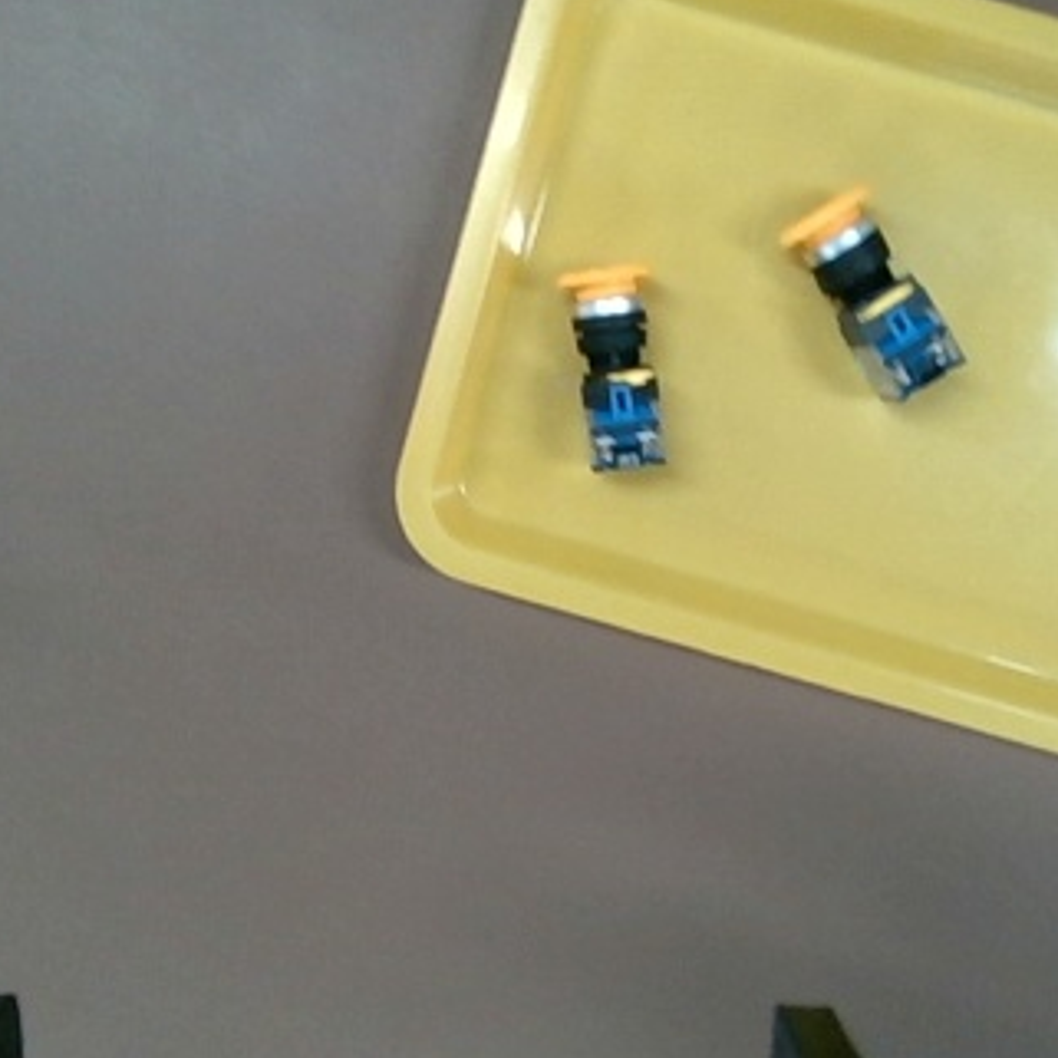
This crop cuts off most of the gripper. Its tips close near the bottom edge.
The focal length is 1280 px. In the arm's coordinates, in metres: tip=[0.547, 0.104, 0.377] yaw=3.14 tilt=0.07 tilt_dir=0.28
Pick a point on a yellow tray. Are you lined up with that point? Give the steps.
Yellow tray: pixel (1016, 548)
Where the gripper would land: (516, 596)
Offset right in the picture ≈ 0.206 m
Offset up in the picture ≈ 0.015 m
Picture right, in the arm's axes = (cos(yaw), sin(yaw)) = (cos(3.14), sin(3.14)) = (-1.000, 0.002)
Picture up, in the arm's axes = (-sin(yaw), cos(yaw)) = (-0.002, -1.000)
Move = offset right × picture right + offset up × picture up = 0.206 × (-1.000, 0.002) + 0.015 × (-0.002, -1.000) = (-0.206, -0.015) m
Target = tip + move = (0.547, 0.104) + (-0.206, -0.015) = (0.341, 0.089) m
Length of the move = √((-0.206)² + (-0.015)²) = 0.207 m
Lined up (within 0.02 m)? 0.207 ≥ 0.02, so no
